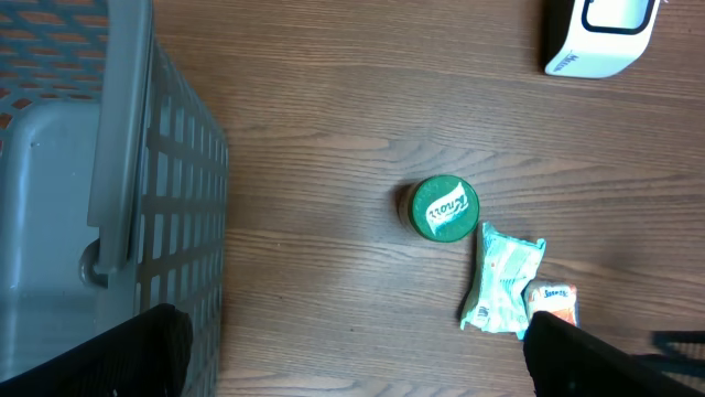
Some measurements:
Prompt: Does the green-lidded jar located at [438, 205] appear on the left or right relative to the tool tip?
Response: right

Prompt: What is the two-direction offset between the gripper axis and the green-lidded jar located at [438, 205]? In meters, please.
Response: right: 0.080 m, down: 0.081 m

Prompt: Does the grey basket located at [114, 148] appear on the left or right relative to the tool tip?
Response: left

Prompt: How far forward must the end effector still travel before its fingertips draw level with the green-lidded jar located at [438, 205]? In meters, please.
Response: 0.228 m

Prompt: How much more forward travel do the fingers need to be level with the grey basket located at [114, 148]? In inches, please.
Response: 2.8 in

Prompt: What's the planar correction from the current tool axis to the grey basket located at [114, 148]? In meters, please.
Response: left: 0.099 m, up: 0.026 m

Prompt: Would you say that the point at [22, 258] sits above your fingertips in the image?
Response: yes

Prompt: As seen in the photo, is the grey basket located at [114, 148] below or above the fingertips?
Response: above

